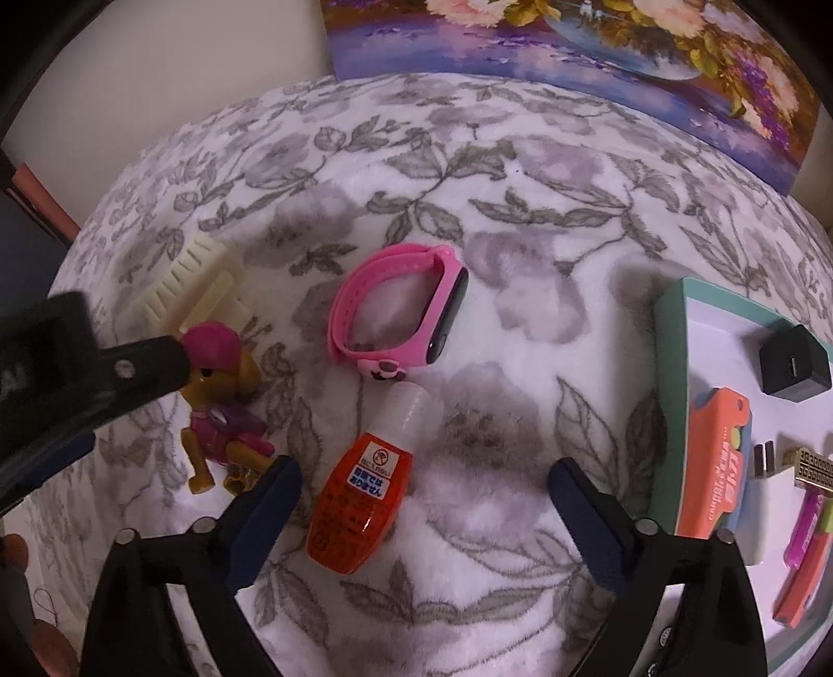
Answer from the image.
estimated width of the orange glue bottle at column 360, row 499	2.5 centimetres
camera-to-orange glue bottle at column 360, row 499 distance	10.0 centimetres
